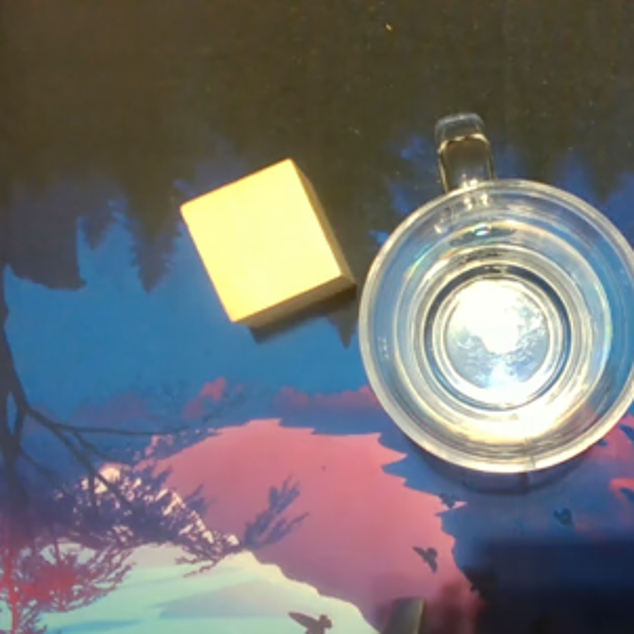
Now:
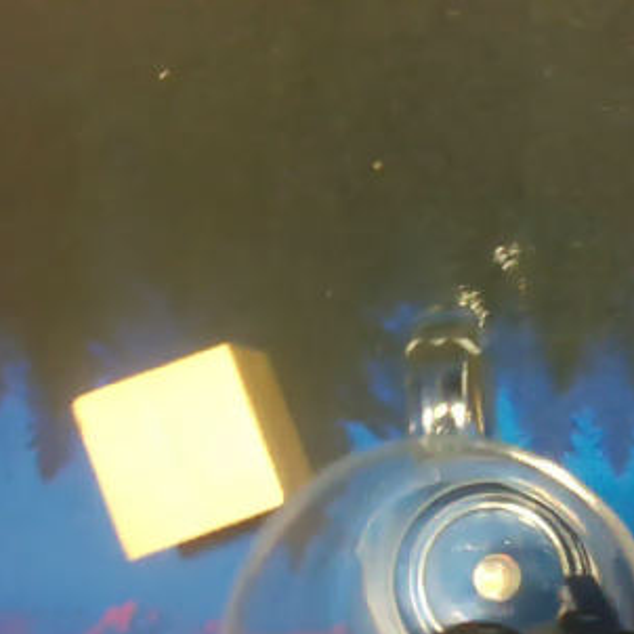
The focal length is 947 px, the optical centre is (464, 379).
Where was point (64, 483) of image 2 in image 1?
[162, 290]
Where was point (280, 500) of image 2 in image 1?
[339, 273]
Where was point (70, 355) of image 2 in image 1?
[158, 191]
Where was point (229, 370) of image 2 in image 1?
[294, 177]
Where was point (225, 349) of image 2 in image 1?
[289, 162]
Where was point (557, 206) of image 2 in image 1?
[528, 54]
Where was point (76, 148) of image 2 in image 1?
[150, 27]
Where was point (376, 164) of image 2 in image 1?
[388, 26]
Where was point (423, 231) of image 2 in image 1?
[425, 79]
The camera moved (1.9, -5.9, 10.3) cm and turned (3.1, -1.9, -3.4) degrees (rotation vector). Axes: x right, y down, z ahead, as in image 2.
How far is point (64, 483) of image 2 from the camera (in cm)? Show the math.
In image 1: (162, 290)
Lens distortion: small
Corrected for the turn = (162, 290) rotated by (-3.1, 1.9, 3.4) degrees = (202, 326)
Parallax in y = 326 - 483 = -157 px
Pixels from centre = 326 - 379 = -53 px
Depth = (focal length × move down - pixels from centre × move ahead) / parallax = (947 × (-5.9) - (-53) × 10.3) / (-157) = (-5587.3 - (-545.9)) / (-157) = -5041.4 / (-157) = 32.1 cm
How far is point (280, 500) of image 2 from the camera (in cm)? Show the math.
In image 1: (339, 273)
Lens distortion: small
Corrected for the turn = (339, 273) rotated by (-3.1, 1.9, 3.4) degrees = (376, 319)
Parallax in y = 319 - 500 = -181 px
Pixels from centre = 319 - 379 = -60 px
Depth = (focal length × move down - pixels from centre × move ahead) / parallax = (947 × (-5.9) - (-60) × 10.3) / (-181) = (-5587.3 - (-618)) / (-181) = -4969.3 / (-181) = 27.5 cm
